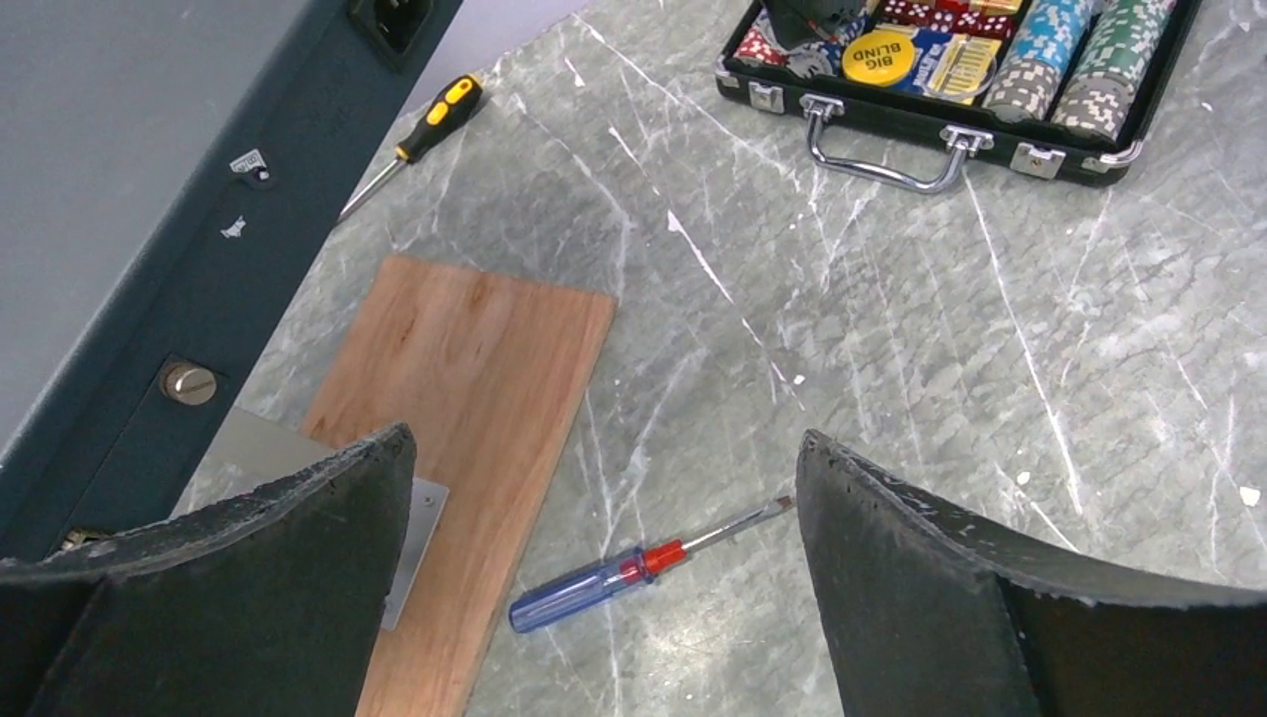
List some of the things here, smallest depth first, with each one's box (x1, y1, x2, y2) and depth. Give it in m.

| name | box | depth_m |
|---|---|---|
| metal plate | [208, 406, 448, 630] | 0.351 |
| poker chip | [1052, 87, 1130, 140] | 0.402 |
| blue red screwdriver | [509, 496, 795, 633] | 0.404 |
| poker chip | [1070, 0, 1173, 105] | 0.409 |
| poker chip | [982, 57, 1061, 122] | 0.418 |
| wooden board | [303, 257, 616, 717] | 0.488 |
| yellow black screwdriver | [336, 75, 483, 224] | 0.600 |

